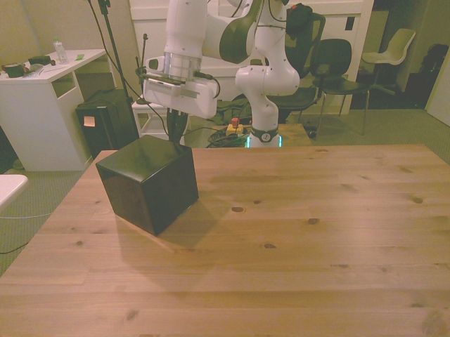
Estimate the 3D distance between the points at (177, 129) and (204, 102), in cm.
11.0
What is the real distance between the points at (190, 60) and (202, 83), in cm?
5.4
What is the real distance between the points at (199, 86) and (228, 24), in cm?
15.7
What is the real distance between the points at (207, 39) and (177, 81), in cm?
12.2
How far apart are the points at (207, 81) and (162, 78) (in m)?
0.114
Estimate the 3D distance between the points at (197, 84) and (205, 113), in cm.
6.5
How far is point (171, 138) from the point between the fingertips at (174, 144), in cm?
2.0
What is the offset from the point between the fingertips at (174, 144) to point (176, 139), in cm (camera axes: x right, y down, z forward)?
0.9, -1.1, -1.8
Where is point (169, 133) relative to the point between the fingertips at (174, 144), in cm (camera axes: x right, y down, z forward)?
-0.9, -2.7, -1.7
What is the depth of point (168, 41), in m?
0.598
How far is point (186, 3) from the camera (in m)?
0.556
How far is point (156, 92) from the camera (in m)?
0.676
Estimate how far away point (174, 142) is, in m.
0.700
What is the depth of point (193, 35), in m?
0.582
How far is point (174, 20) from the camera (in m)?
0.570
